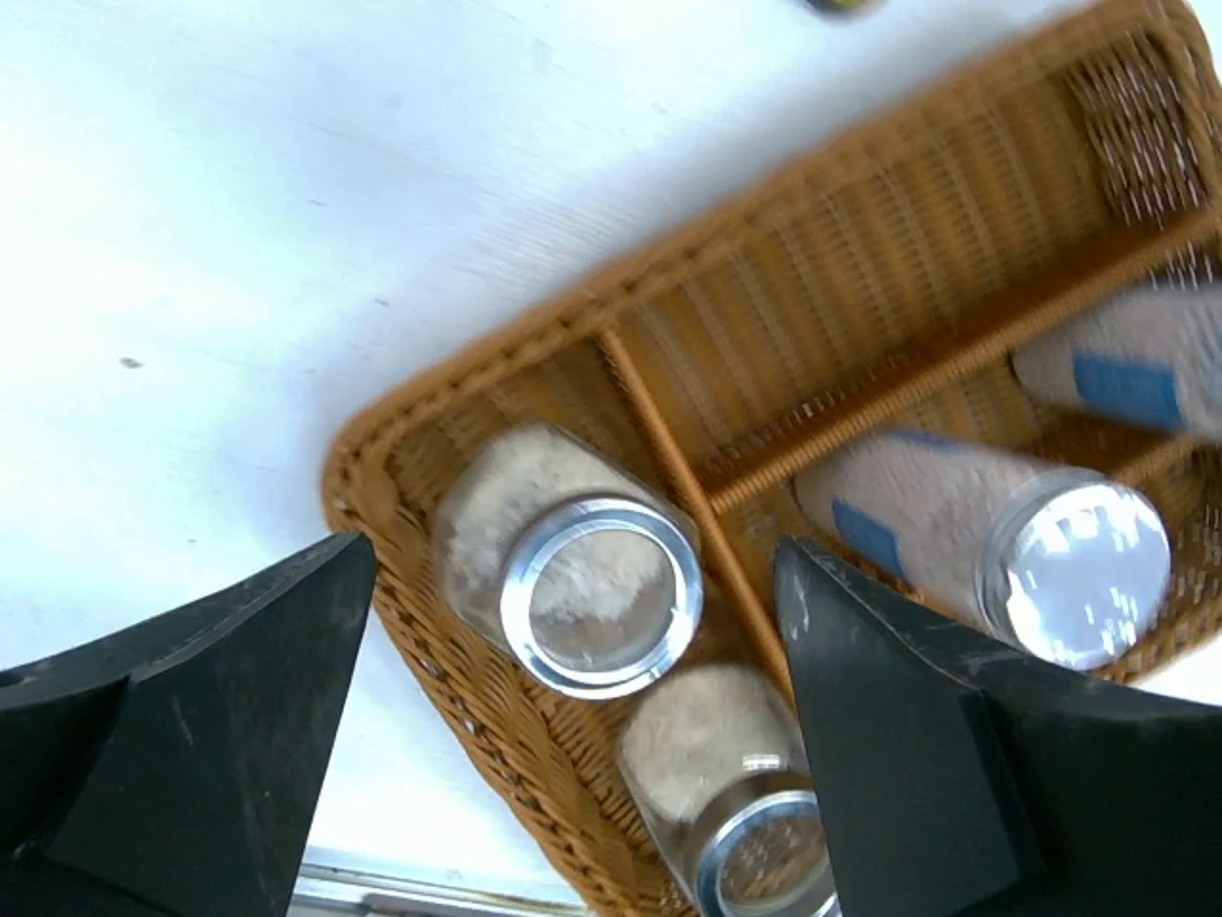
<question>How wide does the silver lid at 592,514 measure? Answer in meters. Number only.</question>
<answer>0.068</answer>
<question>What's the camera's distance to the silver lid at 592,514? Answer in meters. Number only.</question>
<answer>0.238</answer>
